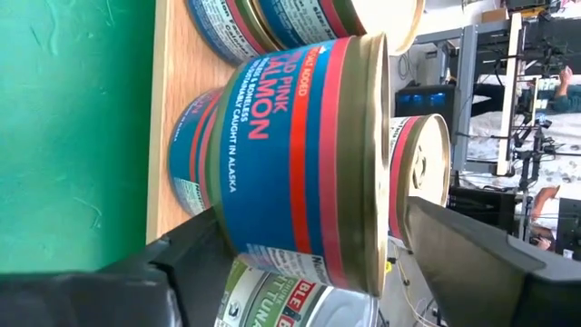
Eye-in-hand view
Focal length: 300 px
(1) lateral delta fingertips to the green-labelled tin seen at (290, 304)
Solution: Just about 1 centimetre to the left.
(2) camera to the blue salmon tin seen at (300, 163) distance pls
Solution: Estimated at 7 centimetres.
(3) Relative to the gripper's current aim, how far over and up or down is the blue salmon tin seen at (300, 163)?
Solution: Go 1 centimetre to the left and 3 centimetres up.
